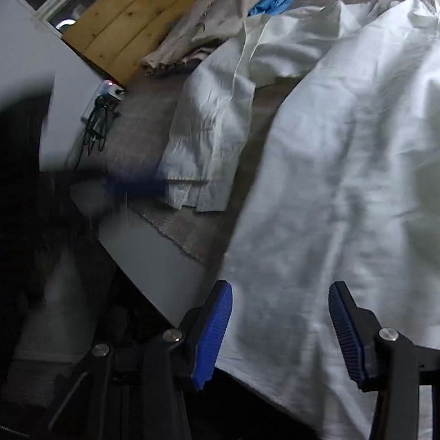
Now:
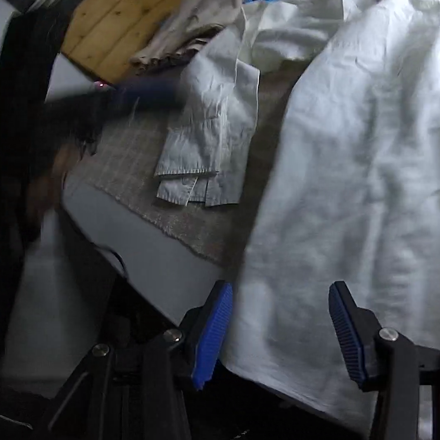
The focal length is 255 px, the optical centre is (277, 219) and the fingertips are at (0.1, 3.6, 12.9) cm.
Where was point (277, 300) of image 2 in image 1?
[247, 302]
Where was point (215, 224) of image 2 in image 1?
[203, 229]
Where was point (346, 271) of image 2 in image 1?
[307, 281]
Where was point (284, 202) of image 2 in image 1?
[260, 215]
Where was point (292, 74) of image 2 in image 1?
[285, 90]
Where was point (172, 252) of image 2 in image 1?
[165, 251]
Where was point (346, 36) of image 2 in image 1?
[337, 55]
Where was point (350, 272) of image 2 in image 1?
[310, 282]
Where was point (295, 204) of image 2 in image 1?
[269, 217]
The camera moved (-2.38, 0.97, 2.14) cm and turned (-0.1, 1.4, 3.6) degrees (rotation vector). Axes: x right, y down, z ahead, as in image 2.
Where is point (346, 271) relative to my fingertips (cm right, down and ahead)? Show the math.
Match in image 1: (307, 281)
Lens distortion: small
Without the rotation = (307, 281) rotated by (0.1, -1.4, -3.6) degrees = (304, 279)
Parallax in x = 304 - 346 = -42 px
Pixels from centre = 304 - 277 = 27 px
Depth = (focal length · move right - pixels from centre · move ahead) / parallax = (255 · (-2.38) - 27 · 2.14) / (-42) = (-606.9 - 57.78) / (-42) = -664.68 / (-42) = 15.8 cm
Right of the camera ≈ 4.5 cm
Down from the camera ≈ 3.4 cm
Offset = (right, down, depth) - fingertips = (4.5, 3.4, 15.8) - (0.1, 3.6, 12.9) = (4.4, -0.2, 2.9) cm
Between the fingers? no
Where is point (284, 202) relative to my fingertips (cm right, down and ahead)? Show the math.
Match in image 1: (260, 215)
Lens distortion: small
Without the rotation = (260, 215) rotated by (0.1, -1.4, -3.6) degrees = (254, 216)
Parallax in x = 254 - 284 = -30 px
Pixels from centre = 254 - 277 = -23 px
Depth = (focal length · move right - pixels from centre · move ahead) / parallax = (255 · (-2.38) - (-23) · 2.14) / (-30) = (-606.9 - (-49.22)) / (-30) = -557.68 / (-30) = 18.6 cm
Right of the camera = (x - centre x) · depth / focal length = (284 - 277) · 18.6 / 255 = 0.5 cm
Down from the camera = (y - centre y) · depth / focal length = (202 - 219) · 18.6 / 255 = -1.2 cm
Offset = (right, down, depth) - fingertips = (0.5, -1.2, 18.6) - (0.1, 3.6, 12.9) = (0.4, -4.8, 5.7) cm
Between the fingers? no
